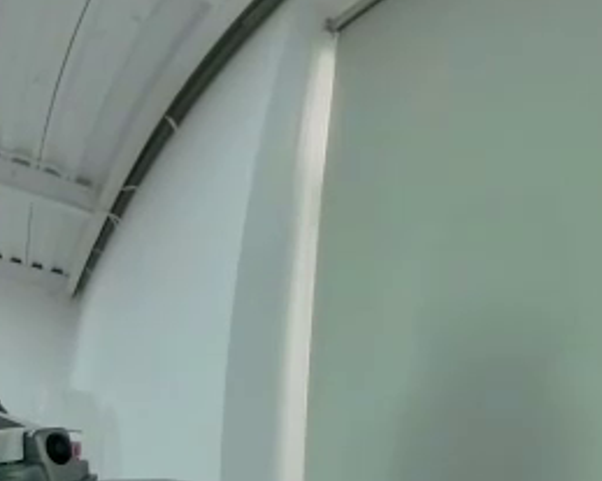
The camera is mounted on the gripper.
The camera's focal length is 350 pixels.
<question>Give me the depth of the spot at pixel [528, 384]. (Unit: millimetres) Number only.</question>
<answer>342</answer>
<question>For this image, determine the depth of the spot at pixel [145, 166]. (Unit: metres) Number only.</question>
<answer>2.207</answer>
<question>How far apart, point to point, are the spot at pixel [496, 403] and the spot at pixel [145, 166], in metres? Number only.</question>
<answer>2.289</answer>
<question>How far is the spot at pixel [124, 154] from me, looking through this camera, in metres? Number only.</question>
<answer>2.079</answer>
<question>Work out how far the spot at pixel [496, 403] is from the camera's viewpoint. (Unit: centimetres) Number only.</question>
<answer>36.0</answer>
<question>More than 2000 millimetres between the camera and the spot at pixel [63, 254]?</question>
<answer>yes</answer>
